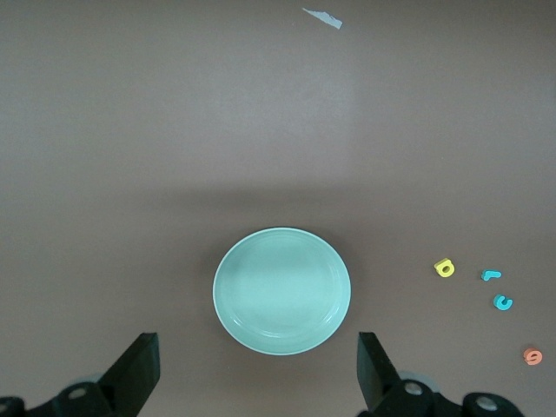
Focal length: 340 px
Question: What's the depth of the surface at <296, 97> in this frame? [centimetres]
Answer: 45.5

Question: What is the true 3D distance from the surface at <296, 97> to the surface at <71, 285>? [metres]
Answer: 0.429

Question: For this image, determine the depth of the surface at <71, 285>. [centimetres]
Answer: 50.0

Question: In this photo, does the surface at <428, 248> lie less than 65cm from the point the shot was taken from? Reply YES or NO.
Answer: YES

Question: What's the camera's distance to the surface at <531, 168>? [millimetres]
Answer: 481

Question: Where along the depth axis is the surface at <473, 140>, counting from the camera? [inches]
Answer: 18.6

